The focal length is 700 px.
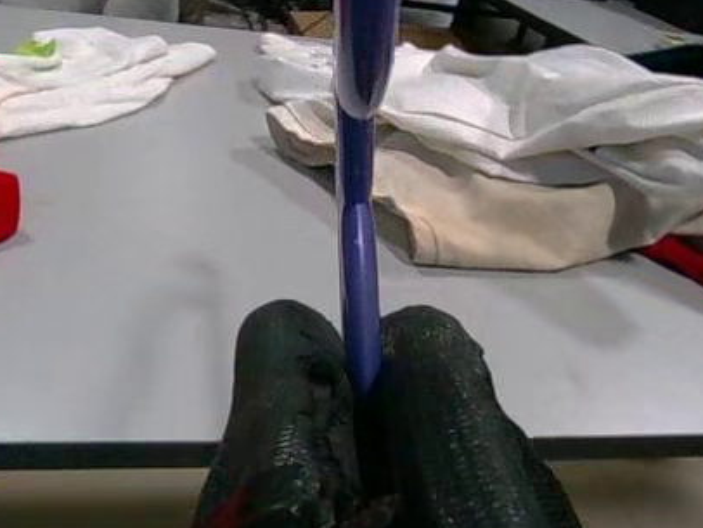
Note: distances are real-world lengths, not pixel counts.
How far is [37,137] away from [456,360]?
1.658ft

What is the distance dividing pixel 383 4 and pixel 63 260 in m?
0.34

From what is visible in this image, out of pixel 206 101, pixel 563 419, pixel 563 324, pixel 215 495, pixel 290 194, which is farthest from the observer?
pixel 206 101

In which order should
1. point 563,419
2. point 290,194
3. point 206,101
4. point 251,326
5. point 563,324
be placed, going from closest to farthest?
point 251,326 → point 563,419 → point 563,324 → point 290,194 → point 206,101

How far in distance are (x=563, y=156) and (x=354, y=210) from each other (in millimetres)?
413

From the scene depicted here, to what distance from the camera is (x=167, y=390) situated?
30.4 cm

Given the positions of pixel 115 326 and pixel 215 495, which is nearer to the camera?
pixel 215 495

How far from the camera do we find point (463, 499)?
6.0cm

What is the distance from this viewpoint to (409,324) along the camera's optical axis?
0.286 ft

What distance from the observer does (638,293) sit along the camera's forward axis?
1.461ft

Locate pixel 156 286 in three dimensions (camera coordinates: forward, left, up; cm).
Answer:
(37.0, 10.3, -1.2)

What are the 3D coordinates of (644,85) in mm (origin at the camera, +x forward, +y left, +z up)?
(444, -177, 107)

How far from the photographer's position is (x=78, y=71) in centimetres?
61.4

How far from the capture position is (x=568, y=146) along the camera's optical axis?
1.535 feet

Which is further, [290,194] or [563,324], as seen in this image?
[290,194]

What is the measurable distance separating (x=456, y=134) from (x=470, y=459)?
1.469ft

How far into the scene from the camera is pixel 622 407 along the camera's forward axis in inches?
13.64

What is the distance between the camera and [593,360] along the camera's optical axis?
376 millimetres

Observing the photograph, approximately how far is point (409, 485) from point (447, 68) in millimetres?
566

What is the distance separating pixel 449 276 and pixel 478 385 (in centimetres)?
35.8

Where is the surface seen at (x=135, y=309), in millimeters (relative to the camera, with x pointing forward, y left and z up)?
(350, 108, -23)

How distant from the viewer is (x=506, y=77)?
0.53m

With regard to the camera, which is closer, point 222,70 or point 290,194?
point 290,194
